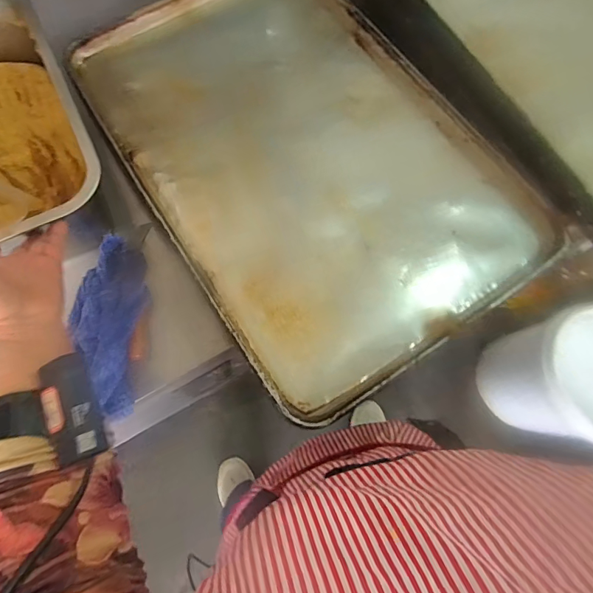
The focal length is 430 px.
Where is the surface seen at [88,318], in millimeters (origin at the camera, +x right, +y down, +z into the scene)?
(-248, 26, 484)

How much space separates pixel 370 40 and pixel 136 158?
0.378 meters

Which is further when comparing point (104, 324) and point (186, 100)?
point (186, 100)

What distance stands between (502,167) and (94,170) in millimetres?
490

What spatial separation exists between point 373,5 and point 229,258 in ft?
1.645

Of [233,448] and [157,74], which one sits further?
[233,448]

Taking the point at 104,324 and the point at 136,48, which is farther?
the point at 136,48

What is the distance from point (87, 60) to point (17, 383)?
47.6cm

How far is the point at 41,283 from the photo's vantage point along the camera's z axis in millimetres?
345

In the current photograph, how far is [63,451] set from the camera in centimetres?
28.4

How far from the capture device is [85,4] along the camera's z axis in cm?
67.8

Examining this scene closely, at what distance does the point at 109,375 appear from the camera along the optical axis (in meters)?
0.489

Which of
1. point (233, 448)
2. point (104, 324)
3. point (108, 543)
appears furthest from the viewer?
point (233, 448)

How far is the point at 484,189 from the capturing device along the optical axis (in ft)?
1.900

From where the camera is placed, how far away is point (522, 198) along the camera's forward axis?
1.858 ft

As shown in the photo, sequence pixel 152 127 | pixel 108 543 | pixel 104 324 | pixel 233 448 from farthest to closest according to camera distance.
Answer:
pixel 233 448, pixel 152 127, pixel 104 324, pixel 108 543

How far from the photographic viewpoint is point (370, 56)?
0.611 metres

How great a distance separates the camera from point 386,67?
60.4cm

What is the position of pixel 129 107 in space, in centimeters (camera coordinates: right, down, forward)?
(-23.6, -26.6, 55.2)

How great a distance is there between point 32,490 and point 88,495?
1.45 inches

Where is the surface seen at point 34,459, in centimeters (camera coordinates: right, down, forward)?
(-18.0, 11.0, 28.5)

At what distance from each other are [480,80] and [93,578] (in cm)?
65.9

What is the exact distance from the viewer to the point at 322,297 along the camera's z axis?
1.720 feet
